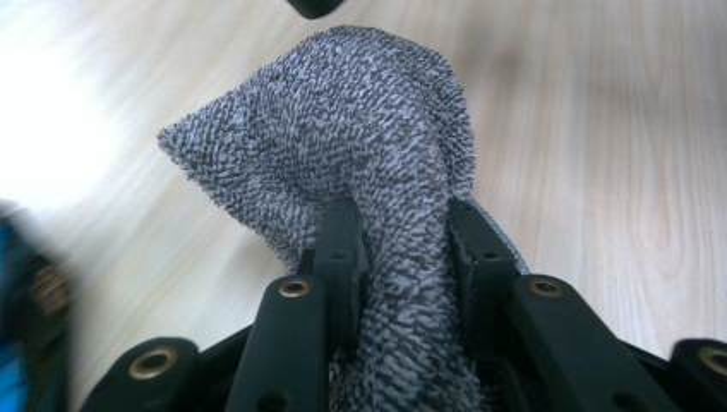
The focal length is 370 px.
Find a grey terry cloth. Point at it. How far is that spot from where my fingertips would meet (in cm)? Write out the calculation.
Where the fingertips would meet: pixel (395, 230), depth ≈ 11.4 cm
Grey terry cloth: pixel (342, 124), depth ≈ 9.0 cm
Forward = object depth - fingertip depth = 9.0 - 11.4 = -2.4 cm
Right of the fingertips ≈ -1.5 cm
Down from the fingertips ≈ -2.7 cm
Straight-line distance = √(forward² + right² + down²) = √((-2.4)² + (-1.5)² + (-2.7)²) = 3.9 cm
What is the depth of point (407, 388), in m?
0.068
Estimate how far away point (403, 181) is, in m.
0.085
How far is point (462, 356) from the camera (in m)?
0.074
